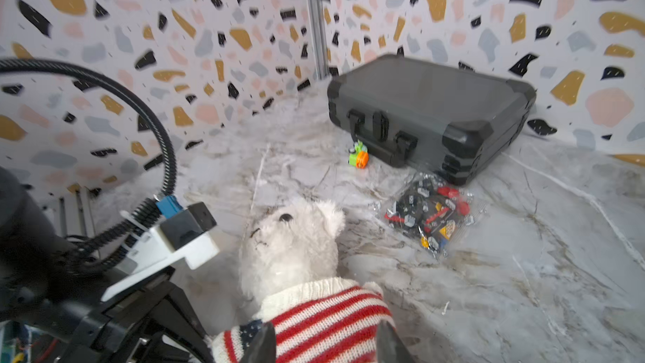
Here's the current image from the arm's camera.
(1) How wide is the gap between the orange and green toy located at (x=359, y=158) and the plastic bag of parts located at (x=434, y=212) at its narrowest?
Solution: 10.5 centimeters
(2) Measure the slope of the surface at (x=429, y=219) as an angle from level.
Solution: 23 deg
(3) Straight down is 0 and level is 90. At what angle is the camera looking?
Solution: 49 deg
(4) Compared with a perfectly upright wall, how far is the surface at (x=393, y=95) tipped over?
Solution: 89 deg
